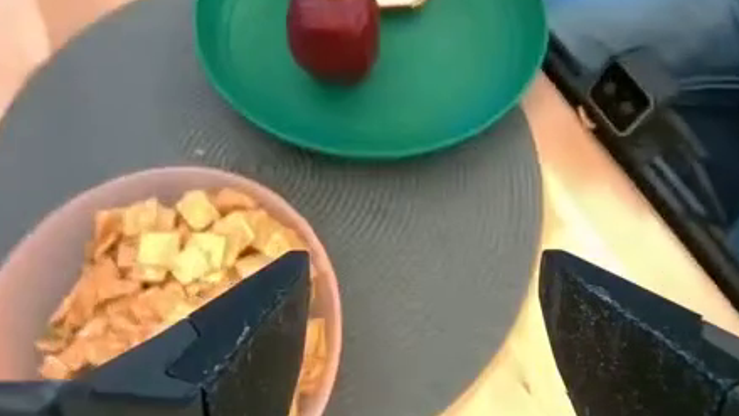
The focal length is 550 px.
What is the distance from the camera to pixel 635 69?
35.6 cm

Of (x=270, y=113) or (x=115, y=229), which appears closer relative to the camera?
(x=115, y=229)

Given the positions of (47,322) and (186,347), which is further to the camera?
(47,322)

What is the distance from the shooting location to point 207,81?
0.40 metres

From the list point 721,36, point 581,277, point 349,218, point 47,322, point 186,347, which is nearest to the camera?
point 186,347

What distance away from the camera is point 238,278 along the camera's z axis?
0.941ft

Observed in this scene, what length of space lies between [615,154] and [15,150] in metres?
0.42

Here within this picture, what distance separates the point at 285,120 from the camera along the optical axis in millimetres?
378

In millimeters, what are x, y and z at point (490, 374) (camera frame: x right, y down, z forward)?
(72, 99, 330)

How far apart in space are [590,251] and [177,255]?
0.852ft

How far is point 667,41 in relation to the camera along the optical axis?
2.195 feet

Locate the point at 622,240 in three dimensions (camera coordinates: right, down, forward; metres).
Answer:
(0.172, 0.021, 0.370)

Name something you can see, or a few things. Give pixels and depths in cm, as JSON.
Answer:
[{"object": "bowl", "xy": [150, 290], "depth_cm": 27.5}]

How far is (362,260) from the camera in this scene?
35.3 cm

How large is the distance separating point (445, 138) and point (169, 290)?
0.20 metres

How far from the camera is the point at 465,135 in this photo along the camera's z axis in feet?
1.18

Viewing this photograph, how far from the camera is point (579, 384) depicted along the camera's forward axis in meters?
0.09

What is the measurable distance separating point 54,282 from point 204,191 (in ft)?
0.30
